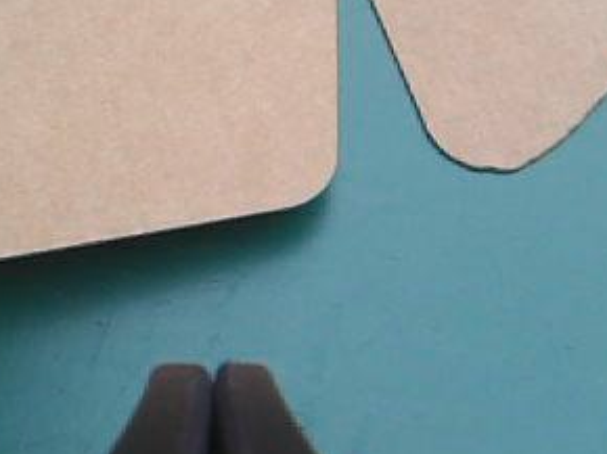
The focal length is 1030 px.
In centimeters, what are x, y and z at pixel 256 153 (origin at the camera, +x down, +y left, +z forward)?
(-2.1, 1.3, 29.6)

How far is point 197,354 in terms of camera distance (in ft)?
0.94

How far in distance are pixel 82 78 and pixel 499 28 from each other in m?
0.13

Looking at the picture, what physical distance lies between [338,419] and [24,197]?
10.3cm

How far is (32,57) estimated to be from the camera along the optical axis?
29.1cm

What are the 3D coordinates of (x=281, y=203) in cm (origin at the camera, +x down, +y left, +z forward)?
(-0.6, 0.6, 29.0)

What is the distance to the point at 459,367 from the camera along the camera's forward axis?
29.1 cm

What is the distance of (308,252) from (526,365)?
0.217 feet

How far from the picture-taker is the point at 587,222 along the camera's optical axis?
0.31m

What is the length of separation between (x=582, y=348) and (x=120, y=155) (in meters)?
0.14

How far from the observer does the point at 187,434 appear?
0.10m

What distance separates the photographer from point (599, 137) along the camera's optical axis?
318 mm

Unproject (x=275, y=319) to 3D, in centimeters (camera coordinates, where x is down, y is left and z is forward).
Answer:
(2.6, 0.8, 29.2)

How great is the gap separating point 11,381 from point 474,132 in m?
0.15

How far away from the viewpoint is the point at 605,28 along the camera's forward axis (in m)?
0.33

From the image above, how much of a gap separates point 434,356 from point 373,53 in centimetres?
9.6

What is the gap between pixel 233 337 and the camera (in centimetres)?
28.9

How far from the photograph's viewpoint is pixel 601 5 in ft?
1.09
